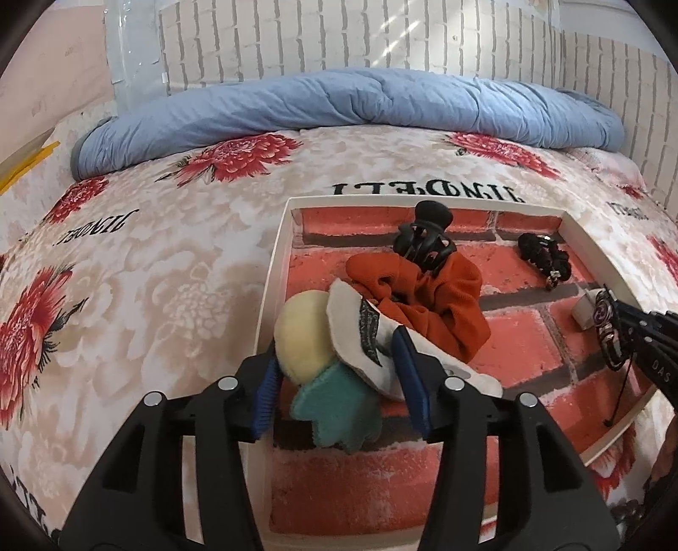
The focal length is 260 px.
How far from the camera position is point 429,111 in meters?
0.525

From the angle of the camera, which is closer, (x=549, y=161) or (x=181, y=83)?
(x=549, y=161)

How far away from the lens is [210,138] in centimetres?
52.7

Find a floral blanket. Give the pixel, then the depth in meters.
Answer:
(140,262), 0.222 meters

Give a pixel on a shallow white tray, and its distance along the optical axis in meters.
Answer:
[277,262], 0.174 meters

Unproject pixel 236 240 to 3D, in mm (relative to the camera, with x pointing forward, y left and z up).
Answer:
(238, 98, 28)

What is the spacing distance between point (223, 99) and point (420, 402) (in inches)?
28.04

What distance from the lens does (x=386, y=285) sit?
0.488 ft

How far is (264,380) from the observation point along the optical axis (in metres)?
0.081

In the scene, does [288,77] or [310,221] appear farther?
[288,77]

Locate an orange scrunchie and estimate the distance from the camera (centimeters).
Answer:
(441,296), 14.4 centimeters

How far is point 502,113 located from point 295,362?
770 millimetres

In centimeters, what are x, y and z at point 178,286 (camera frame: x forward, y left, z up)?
(19.5, 13.8, -1.4)

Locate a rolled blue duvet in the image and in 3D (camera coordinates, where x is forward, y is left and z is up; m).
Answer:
[348,106], at (0.528, -0.022, 0.383)

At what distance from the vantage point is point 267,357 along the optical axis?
0.094 metres

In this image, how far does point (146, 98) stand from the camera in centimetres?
70.4

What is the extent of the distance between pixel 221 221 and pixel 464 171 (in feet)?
1.161

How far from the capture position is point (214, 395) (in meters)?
0.069

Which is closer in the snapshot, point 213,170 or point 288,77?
point 213,170

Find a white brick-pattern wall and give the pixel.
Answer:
[339, 39]

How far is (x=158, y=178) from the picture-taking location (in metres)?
0.418

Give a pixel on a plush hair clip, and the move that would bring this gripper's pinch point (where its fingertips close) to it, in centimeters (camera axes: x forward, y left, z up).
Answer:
(318, 366), offset (-4.1, 0.7, 0.0)

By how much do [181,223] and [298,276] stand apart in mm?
184
